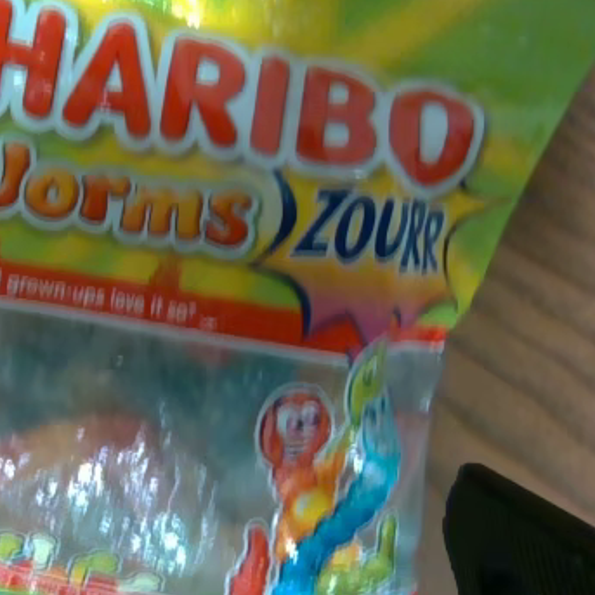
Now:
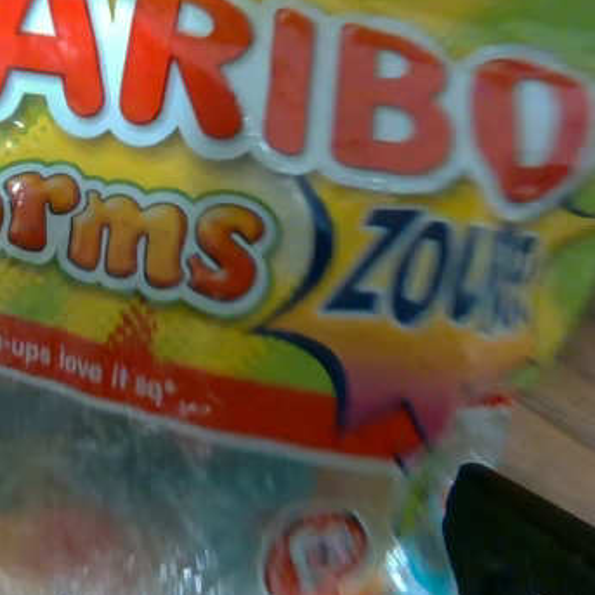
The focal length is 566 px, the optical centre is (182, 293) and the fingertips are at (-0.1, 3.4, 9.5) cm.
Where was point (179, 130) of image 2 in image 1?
[197, 143]
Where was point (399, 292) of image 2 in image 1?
[341, 241]
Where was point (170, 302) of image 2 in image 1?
[192, 252]
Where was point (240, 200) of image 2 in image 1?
[236, 185]
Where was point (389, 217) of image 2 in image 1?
[333, 194]
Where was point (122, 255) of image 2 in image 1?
[159, 223]
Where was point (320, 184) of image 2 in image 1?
[287, 174]
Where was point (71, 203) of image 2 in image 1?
[125, 192]
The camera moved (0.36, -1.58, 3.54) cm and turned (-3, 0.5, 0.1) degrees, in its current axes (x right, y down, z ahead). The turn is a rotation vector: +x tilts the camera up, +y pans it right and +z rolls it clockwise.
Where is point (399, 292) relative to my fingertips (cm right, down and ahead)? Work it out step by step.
Same point in image 1: (341, 241)
Lens distortion: small
With the camera's turn undone = (341, 241) rotated by (3, -0.5, -0.1) degrees = (337, 211)
Disparity in y = 211 - 292 = -81 px
Pixels from centre = 211 - 293 = -82 px
Depth = (focal length · move down - pixels from centre · move ahead) / disparity = (566 · (-1.58) - (-82) · 3.54) / (-81) = (-894.28 - (-290.28)) / (-81) = -604 / (-81) = 7.5 cm
Right of the camera = (x - centre x) · depth / focal length = (399 - 182) · 7.5 / 566 = 2.9 cm
Down from the camera = (y - centre y) · depth / focal length = (292 - 293) · 7.5 / 566 = 0.0 cm
From the fingertips = (right, down, depth) - fingertips = (2.9, 0.0, 7.5) - (-0.1, 3.4, 9.5) = (3.0, -3.4, -2.0) cm
Between the fingers? no
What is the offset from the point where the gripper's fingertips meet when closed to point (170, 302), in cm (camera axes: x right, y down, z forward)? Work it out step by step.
Same point in image 1: (192, 252)
Lens distortion: small
With the camera's turn undone = (192, 252) rotated by (3, -0.5, -0.1) degrees = (187, 222)
Disparity in y = 222 - 302 = -80 px
Pixels from centre = 222 - 293 = -71 px
Depth = (focal length · move down - pixels from centre · move ahead) / disparity = (566 · (-1.58) - (-71) · 3.54) / (-80) = (-894.28 - (-251.34)) / (-80) = -642.94 / (-80) = 8.0 cm
Right of the camera = (x - centre x) · depth / focal length = (170 - 182) · 8.0 / 566 = -0.2 cm
Down from the camera = (y - centre y) · depth / focal length = (302 - 293) · 8.0 / 566 = 0.1 cm
From the fingertips = (right, down, depth) - fingertips = (-0.2, 0.1, 8.0) - (-0.1, 3.4, 9.5) = (-0.1, -3.3, -1.5) cm
Between the fingers? no
